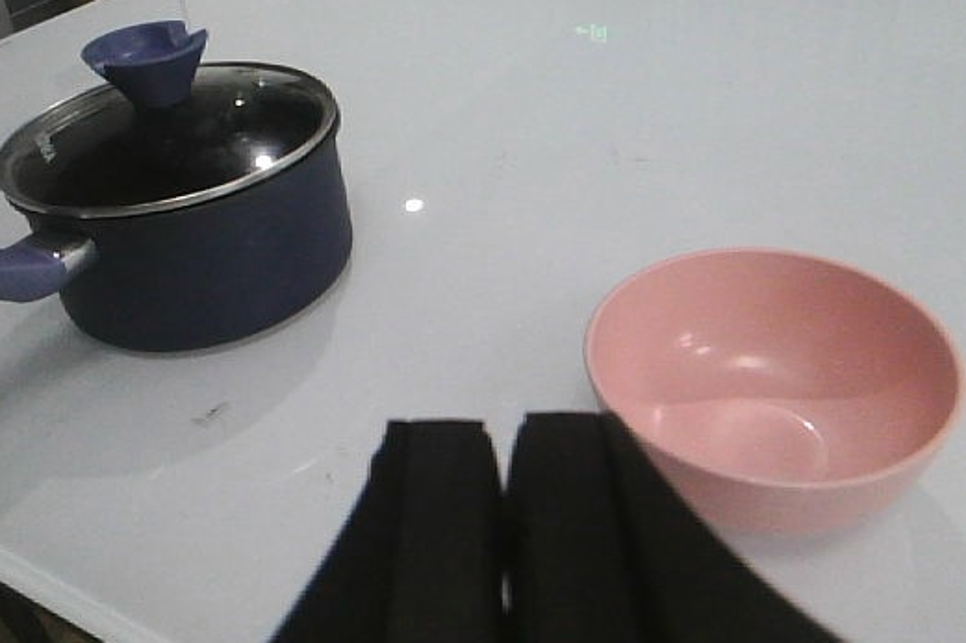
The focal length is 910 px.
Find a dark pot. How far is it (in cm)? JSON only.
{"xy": [193, 223], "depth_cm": 41.3}
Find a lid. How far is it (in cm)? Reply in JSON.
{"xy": [160, 152], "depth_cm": 43.5}
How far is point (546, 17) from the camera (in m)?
0.86
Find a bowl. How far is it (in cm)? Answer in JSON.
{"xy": [787, 388], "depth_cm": 38.8}
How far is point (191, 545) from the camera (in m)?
0.36
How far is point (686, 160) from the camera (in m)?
0.60
